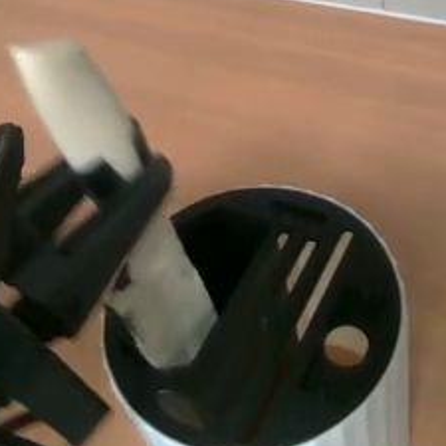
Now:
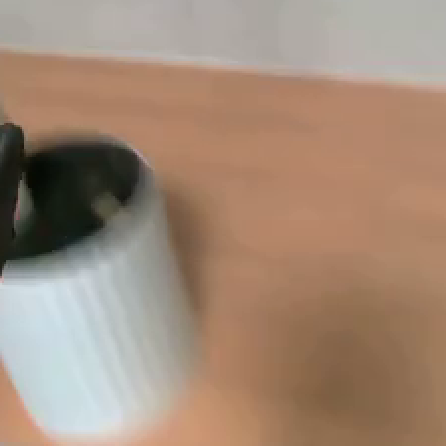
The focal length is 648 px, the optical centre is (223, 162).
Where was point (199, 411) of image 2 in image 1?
out of view
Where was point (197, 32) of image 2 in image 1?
out of view
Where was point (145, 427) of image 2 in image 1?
out of view
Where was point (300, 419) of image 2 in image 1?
out of view
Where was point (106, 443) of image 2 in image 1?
out of view
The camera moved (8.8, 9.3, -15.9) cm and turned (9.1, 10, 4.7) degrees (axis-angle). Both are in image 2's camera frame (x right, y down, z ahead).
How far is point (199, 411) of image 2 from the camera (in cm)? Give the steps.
Match in image 1: out of view, so can't triangulate
Depth by eye ≈ 50.4 cm
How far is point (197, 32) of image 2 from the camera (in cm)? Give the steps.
Match in image 1: out of view, so can't triangulate
Depth by eye ≈ 91.0 cm
